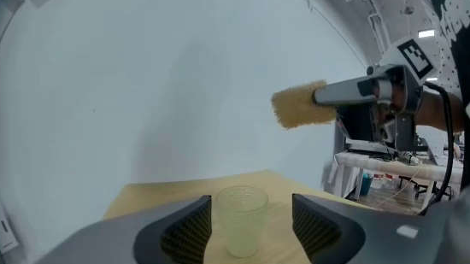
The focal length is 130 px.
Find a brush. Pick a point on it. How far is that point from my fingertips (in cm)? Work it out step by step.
Where the fingertips would meet: at (262, 191), depth ≈ 11.0 cm
Brush: at (294, 106), depth ≈ 17.4 cm
Forward = object depth - fingertip depth = 17.4 - 11.0 = 6.4 cm
Right of the fingertips ≈ 5.0 cm
Down from the fingertips ≈ -9.1 cm
Total distance = √(forward² + right² + down²) = √(6.4² + 5.0² + (-9.1)²) = 12.2 cm
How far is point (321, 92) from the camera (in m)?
0.153
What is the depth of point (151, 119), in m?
0.345
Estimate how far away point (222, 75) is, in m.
0.475
